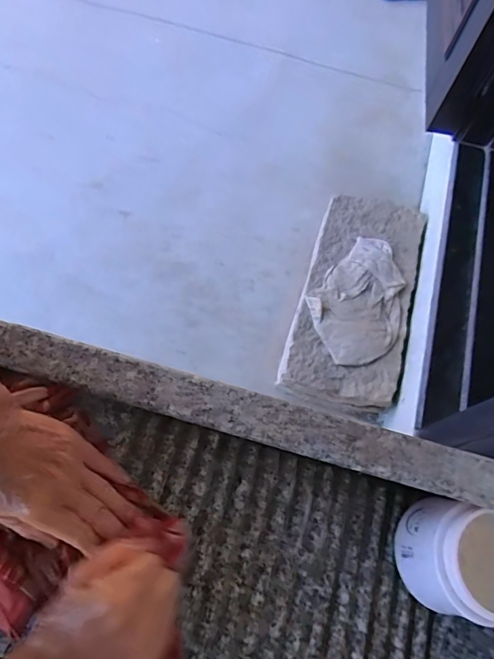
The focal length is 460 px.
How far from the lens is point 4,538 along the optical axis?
336 mm

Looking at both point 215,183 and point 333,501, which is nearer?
point 333,501

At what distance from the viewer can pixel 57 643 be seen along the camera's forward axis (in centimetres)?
30.5

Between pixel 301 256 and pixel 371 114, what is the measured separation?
66.8 cm

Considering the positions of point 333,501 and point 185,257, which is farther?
point 185,257

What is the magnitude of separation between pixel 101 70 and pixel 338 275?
118.5 cm

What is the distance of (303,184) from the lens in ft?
4.797

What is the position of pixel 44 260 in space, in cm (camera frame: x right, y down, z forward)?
(-55.8, -19.1, 124.6)

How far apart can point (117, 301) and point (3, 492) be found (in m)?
0.949

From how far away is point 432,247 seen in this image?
1.189 meters

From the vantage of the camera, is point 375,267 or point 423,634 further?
point 375,267

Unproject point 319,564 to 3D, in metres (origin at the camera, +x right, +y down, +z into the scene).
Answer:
(0.066, 0.215, 0.417)

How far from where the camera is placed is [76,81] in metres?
1.612

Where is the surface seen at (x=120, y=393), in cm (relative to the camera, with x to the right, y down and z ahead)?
(-10.7, 5.4, 38.3)

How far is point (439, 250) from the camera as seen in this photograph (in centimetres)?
115.9

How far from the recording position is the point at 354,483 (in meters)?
0.450

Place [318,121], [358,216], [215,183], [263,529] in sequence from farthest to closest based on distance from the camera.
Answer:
[318,121], [215,183], [358,216], [263,529]

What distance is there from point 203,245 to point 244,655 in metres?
1.116

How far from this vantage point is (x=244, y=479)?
0.427 m

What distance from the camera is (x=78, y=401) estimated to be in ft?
1.340

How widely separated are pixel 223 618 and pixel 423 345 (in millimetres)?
848

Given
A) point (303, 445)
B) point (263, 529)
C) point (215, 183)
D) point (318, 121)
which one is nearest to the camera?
point (303, 445)

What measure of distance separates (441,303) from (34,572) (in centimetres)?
101.8
